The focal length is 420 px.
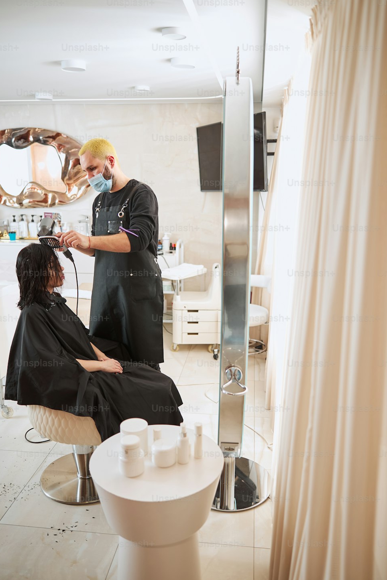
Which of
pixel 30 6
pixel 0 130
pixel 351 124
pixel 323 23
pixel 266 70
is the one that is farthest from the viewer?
pixel 0 130

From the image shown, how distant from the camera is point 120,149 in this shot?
436cm

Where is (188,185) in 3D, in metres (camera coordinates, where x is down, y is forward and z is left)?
(-1.09, 4.36, 0.05)

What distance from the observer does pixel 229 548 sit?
1651mm

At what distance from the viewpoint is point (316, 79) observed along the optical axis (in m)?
1.26

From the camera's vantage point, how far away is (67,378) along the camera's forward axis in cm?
167

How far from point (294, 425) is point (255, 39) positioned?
2226mm

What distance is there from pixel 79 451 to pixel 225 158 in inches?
56.5

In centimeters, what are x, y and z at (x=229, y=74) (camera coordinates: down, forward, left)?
(-170, 329, -28)

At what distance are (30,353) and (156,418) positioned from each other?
591mm

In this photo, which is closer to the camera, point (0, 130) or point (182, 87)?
point (182, 87)

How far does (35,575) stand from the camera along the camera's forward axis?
5.00 ft

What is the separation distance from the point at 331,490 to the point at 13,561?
1234 millimetres

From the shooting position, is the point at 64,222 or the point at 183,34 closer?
the point at 183,34

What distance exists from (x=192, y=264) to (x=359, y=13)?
3.57m

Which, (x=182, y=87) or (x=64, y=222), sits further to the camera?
(x=64, y=222)

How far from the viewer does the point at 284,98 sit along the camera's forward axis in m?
2.92

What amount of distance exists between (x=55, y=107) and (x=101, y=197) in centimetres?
272

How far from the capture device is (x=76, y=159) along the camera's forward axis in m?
4.45

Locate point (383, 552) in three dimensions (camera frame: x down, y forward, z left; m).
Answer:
(0.64, 1.02, -0.47)

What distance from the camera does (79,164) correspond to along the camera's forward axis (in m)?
4.40

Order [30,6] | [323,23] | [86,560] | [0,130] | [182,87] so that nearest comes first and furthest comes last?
[323,23], [86,560], [30,6], [182,87], [0,130]

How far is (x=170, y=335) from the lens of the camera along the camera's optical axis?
4.30 metres
